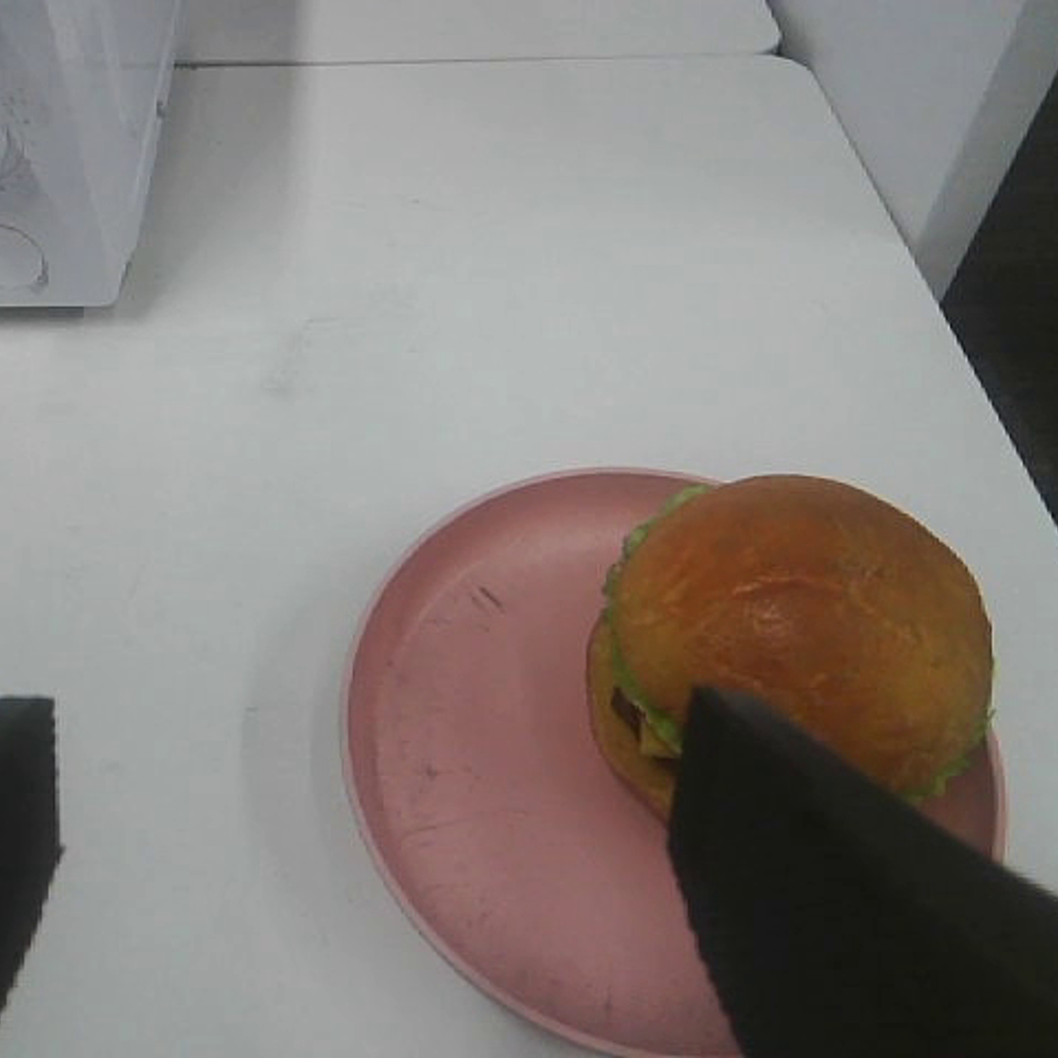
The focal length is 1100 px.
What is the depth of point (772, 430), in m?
0.480
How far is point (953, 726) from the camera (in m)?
0.292
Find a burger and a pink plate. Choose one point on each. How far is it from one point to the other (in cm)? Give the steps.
Burger: at (801, 631), depth ≈ 29.8 cm
Pink plate: at (466, 772), depth ≈ 37.3 cm
Gap across the image ≈ 10.1 cm
Depth gap = 37.3 − 29.8 = 7.5 cm
Distance = √(gap across the image² + depth gap²) = √(10.1² + 7.5²) = 12.6 cm
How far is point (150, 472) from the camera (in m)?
0.470
